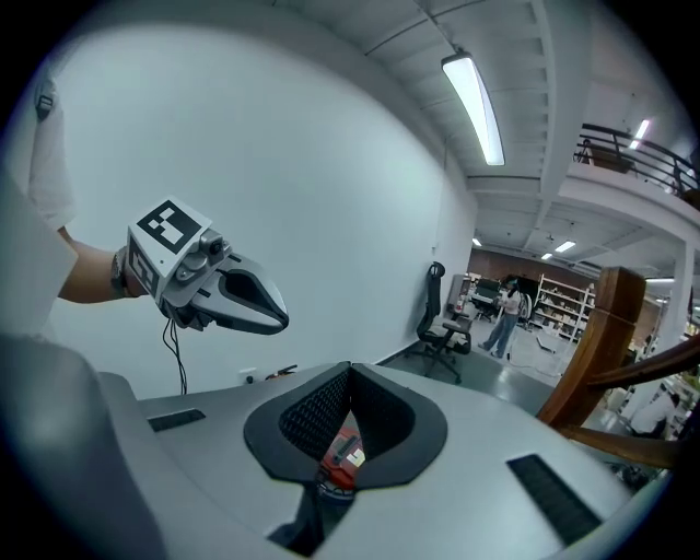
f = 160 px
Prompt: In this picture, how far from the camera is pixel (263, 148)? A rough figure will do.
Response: 21 inches

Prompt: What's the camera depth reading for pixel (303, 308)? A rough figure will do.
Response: 34 inches

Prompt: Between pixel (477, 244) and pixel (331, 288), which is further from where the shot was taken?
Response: pixel (477, 244)

